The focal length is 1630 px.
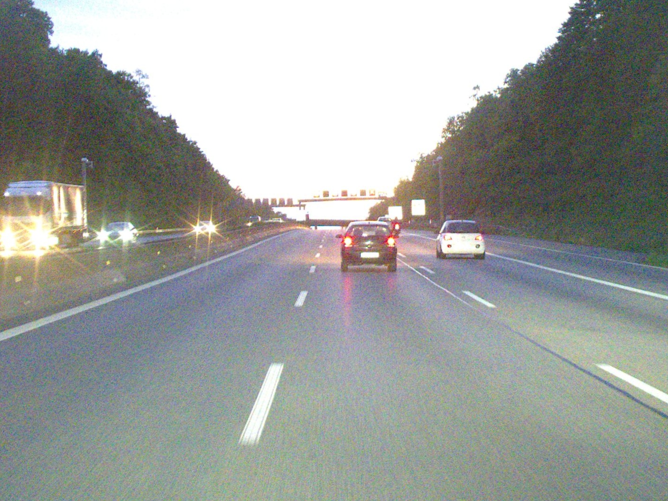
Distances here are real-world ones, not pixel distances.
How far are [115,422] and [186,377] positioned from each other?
346 cm

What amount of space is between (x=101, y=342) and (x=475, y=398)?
7094 mm

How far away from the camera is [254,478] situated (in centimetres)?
954

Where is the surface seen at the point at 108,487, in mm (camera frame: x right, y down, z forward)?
(-1267, 1322, 9164)

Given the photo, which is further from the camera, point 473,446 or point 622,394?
point 622,394

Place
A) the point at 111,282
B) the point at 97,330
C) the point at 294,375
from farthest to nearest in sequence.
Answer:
1. the point at 111,282
2. the point at 97,330
3. the point at 294,375

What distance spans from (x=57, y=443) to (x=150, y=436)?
2.20 ft

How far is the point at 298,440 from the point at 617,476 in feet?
7.80

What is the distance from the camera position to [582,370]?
16.8 m

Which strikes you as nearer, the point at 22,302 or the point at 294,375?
the point at 294,375

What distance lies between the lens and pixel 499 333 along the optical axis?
22059 millimetres

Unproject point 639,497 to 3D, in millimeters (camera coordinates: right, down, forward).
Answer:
(1706, 1370, 9070)

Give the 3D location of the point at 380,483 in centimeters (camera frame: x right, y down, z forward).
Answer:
(27, 134, 943)

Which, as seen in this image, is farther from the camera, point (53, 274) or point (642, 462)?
point (53, 274)

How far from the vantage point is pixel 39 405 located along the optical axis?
43.3 ft

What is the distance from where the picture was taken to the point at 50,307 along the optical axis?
88.0 ft

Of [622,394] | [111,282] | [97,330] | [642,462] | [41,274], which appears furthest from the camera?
[111,282]

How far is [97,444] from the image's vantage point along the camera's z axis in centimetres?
1102

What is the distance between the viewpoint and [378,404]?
1341 cm

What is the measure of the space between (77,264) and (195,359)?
1351cm

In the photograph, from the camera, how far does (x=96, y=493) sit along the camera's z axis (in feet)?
29.9

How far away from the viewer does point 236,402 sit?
13.6 meters

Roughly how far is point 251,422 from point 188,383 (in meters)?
2.87
